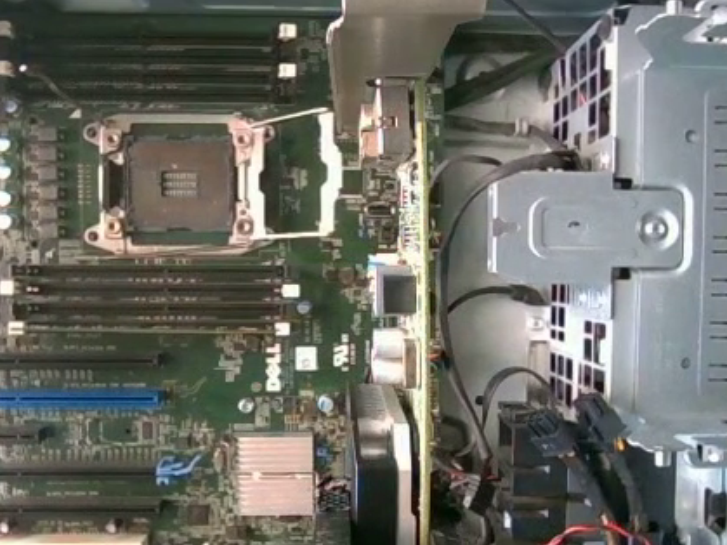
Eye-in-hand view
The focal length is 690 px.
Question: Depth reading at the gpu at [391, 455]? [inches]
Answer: about 5.0 inches

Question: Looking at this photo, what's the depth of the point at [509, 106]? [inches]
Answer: about 15.7 inches

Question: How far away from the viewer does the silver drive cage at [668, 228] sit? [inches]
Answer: about 11.9 inches

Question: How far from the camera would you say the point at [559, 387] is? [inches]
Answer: about 14.6 inches

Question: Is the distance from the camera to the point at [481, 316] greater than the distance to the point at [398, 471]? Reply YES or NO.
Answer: YES

